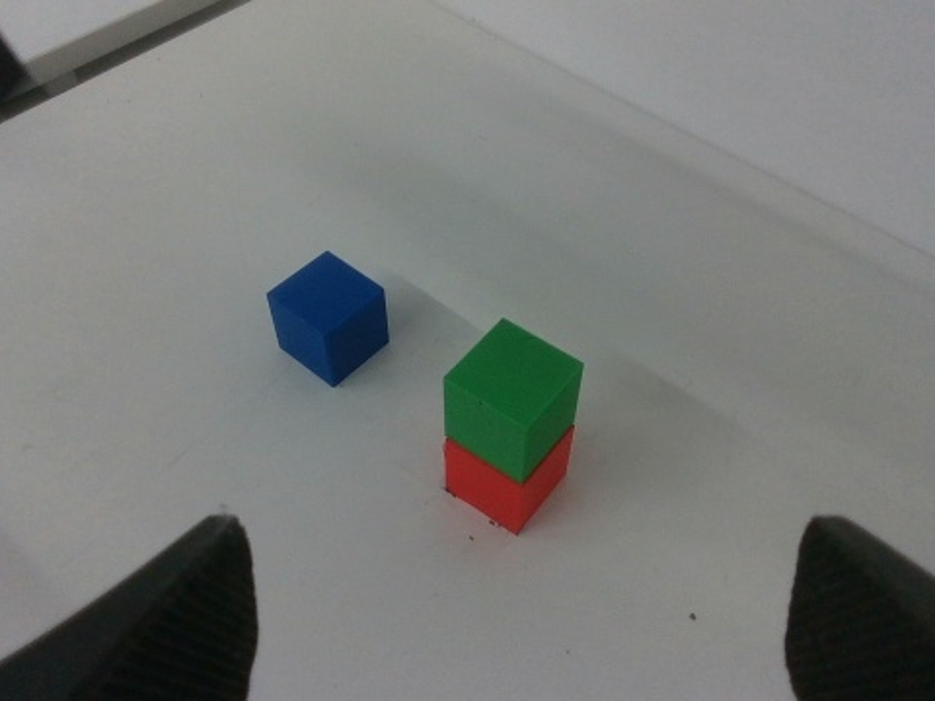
Only counting the approach direction, the blue cube at x=330, y=318 is forward of the fingertip plane by 37.8 cm.
In the photo, the blue cube at x=330, y=318 is found to the left of the gripper.
The green cube at x=511, y=386 lies roughly 29.6 cm from the fingertips.
